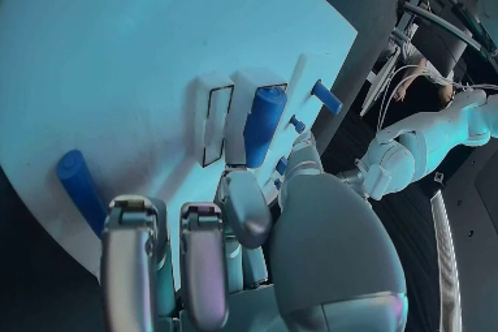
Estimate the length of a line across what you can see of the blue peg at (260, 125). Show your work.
Physical span ≈ 2.3 cm
Edges: (246, 120), (274, 130)
Span in pixels = √((274 − 246)² + (130 − 120)²) = 30 px
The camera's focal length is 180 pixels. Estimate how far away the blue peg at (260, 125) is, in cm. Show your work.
Distance from the camera = focal length × physical span / span in pixels = 180 × 2.3 / 30 = 13.8 cm
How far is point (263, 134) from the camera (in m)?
0.14
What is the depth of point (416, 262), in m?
1.26
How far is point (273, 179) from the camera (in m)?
0.34
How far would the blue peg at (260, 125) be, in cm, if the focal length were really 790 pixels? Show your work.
Distance from the camera = focal length × physical span / span in pixels = 790 × 2.3 / 30 = 60.6 cm
